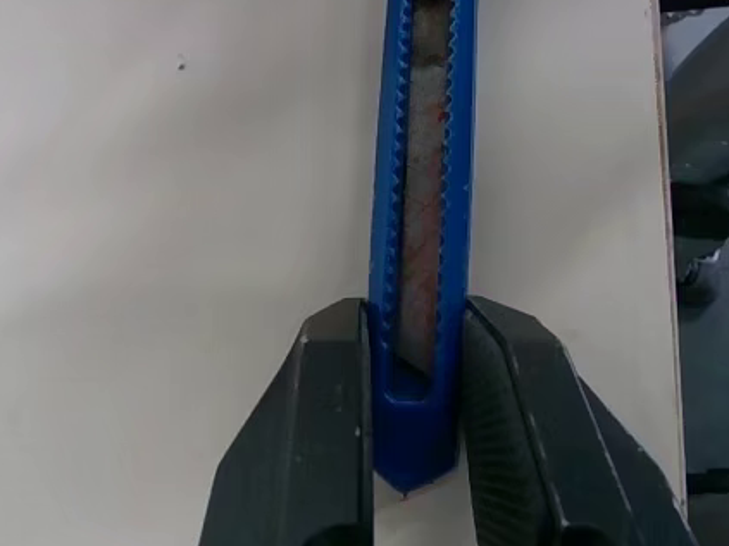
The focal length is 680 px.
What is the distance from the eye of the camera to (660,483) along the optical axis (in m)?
0.063

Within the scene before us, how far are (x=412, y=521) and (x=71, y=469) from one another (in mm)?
57

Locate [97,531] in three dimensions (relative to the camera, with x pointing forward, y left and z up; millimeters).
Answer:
(104, 41, -40)

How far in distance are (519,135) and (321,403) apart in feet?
0.195

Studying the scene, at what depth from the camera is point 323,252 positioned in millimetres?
107

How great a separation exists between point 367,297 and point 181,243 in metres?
0.037

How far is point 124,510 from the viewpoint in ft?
0.339

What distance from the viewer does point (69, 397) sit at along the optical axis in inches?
4.41

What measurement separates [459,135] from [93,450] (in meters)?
0.076

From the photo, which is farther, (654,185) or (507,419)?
(654,185)

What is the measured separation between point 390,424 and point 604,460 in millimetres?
32

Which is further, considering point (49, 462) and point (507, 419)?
point (49, 462)

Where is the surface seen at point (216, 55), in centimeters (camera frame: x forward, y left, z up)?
(12.7, 2.8, 4.1)

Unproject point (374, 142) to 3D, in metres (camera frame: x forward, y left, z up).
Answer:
(0.111, -0.002, 0.021)

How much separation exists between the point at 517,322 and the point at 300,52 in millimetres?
65

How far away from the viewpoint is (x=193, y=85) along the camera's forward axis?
126 mm

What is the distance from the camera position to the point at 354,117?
114 mm

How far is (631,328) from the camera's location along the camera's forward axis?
97 millimetres

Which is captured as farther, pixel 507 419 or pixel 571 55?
pixel 571 55

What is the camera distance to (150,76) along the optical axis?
0.424 ft

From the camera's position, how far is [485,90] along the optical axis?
0.364 feet
